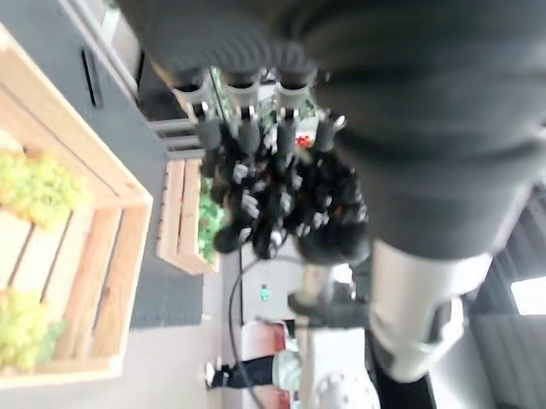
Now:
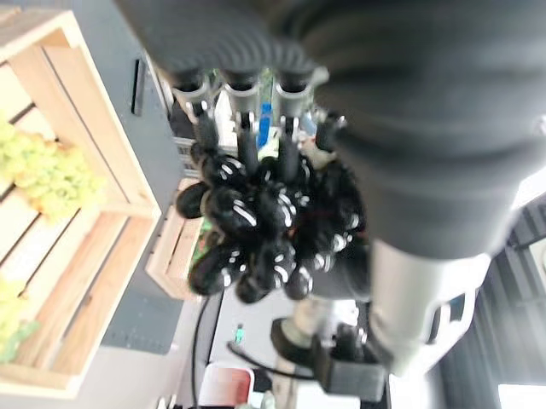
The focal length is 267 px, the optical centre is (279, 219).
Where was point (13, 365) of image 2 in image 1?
[54, 361]
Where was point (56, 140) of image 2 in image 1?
[24, 149]
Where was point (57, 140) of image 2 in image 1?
[25, 149]
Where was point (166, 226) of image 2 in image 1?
[165, 210]
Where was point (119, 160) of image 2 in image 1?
[92, 155]
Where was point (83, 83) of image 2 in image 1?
[28, 84]
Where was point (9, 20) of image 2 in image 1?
out of view
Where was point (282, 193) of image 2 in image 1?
moved
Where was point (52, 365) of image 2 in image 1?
[91, 353]
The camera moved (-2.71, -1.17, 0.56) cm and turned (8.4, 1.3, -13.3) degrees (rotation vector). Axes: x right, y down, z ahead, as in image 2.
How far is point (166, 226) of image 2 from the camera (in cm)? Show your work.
Match in image 1: (165, 210)
Lens distortion: small
Corrected for the turn = (165, 210) rotated by (-8.4, -1.3, 13.3) degrees = (159, 222)
Disparity in x = 159 - 166 = -7 px, too small to triangulate
Depth by eye ~ 86.2 cm
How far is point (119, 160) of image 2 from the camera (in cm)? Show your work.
Match in image 1: (92, 155)
Lens distortion: small
Corrected for the turn = (92, 155) rotated by (-8.4, -1.3, 13.3) degrees = (105, 154)
Disparity in x = 105 - 119 = -14 px
Pixels from centre = 105 - 279 = -174 px
Depth = (focal length * move right - pixels from centre * move ahead) / disparity = (267 * (-2.71) - (-174) * 0.56) / (-14) = (-723.57 - (-97.44)) / (-14) = -626.13 / (-14) = 44.7 cm
